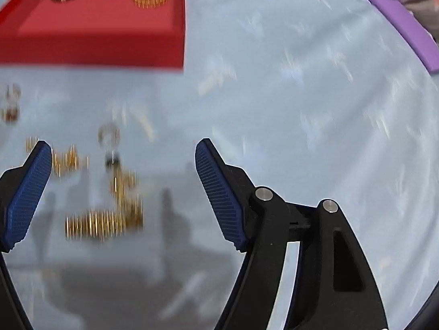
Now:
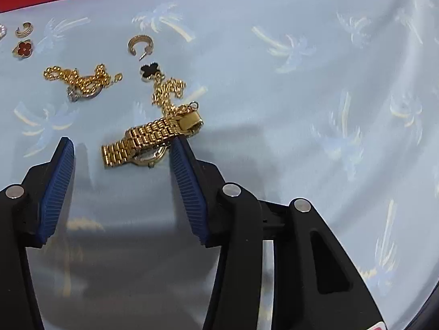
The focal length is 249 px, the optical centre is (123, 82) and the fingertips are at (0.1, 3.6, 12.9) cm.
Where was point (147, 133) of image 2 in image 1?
[100, 218]
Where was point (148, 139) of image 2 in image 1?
[100, 223]
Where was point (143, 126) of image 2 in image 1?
[99, 211]
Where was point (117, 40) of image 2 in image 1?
[91, 123]
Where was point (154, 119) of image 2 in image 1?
[108, 208]
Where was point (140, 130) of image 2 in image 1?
[96, 215]
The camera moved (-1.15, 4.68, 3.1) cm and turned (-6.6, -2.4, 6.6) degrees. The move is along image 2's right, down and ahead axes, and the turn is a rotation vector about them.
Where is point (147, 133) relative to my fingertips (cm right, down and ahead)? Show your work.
Same point in image 1: (100, 218)
Lens distortion: too large to triangulate
Depth ≈ 12.5 cm
Right of the camera = (x - centre x) · depth / focal length = (147 - 123) · 12.5 / 249 = 1.2 cm
Down from the camera = (y - centre y) · depth / focal length = (133 - 82) · 12.5 / 249 = 2.6 cm
Offset = (right, down, depth) - fingertips = (1.2, 2.6, 12.5) - (0.1, 3.6, 12.9) = (1.1, -1.0, -0.4) cm
If I closed now, would that point be between the fingertips? maybe
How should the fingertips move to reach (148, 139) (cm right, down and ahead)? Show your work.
Same point in image 1: (100, 223)
Lens distortion: too large to triangulate
Depth ≈ 12.2 cm
Right of the camera = (x - centre x) · depth / focal length = (148 - 123) · 12.2 / 249 = 1.2 cm
Down from the camera = (y - centre y) · depth / focal length = (139 - 82) · 12.2 / 249 = 2.8 cm
Offset = (right, down, depth) - fingertips = (1.2, 2.8, 12.2) - (0.1, 3.6, 12.9) = (1.1, -0.8, -0.7) cm
If I closed now, would that point be between the fingertips? yes
